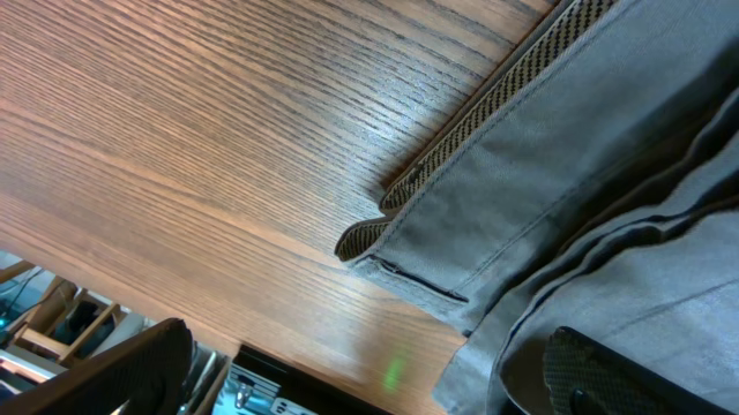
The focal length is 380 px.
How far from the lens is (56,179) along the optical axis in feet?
0.833

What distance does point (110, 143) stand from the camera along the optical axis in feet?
0.670

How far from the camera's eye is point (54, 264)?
38.4cm

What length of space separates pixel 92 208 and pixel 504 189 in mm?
280

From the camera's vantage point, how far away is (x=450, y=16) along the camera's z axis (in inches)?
4.20

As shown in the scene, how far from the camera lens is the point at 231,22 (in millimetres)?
130

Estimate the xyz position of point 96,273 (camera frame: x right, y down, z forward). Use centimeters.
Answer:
(-26.9, 6.4, 36.3)

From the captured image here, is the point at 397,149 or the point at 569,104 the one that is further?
the point at 397,149

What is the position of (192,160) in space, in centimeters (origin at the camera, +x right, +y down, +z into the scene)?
(-9.2, -2.4, 19.2)

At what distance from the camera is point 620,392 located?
6.9 centimetres

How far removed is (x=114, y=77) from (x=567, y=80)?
184 mm

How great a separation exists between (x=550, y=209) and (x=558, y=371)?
6.4 cm

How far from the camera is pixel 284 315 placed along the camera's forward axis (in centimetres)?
28.5

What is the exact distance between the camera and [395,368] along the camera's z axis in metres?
0.285

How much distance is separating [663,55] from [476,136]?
0.052 metres

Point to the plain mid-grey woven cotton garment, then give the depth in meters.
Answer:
(601, 173), 0.125 meters

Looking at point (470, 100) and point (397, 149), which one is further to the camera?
point (397, 149)
